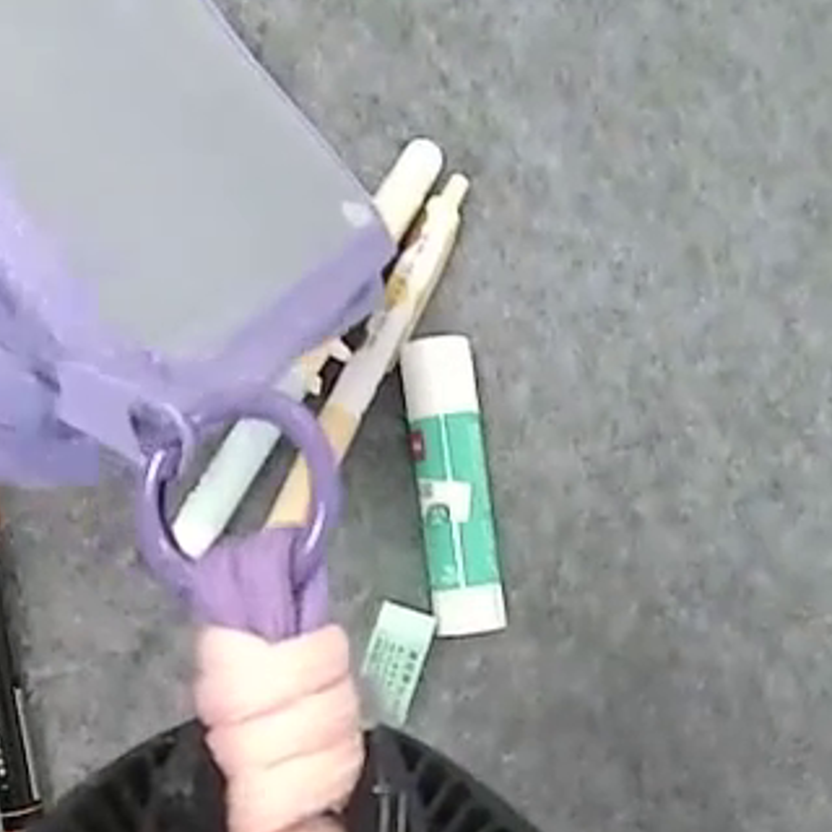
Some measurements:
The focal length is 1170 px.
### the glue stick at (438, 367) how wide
roughly 1.8 centimeters

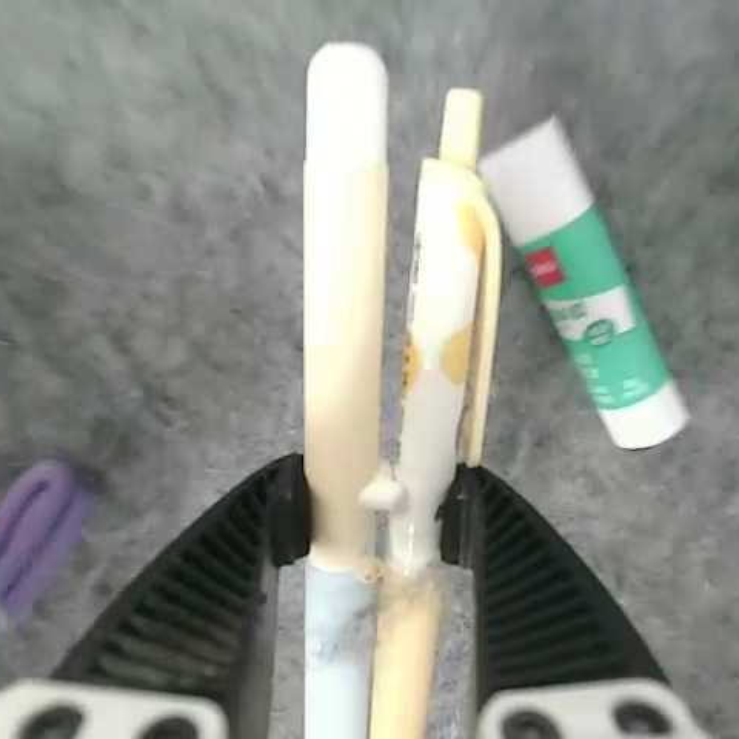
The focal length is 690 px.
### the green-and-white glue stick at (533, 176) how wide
roughly 1.9 centimeters

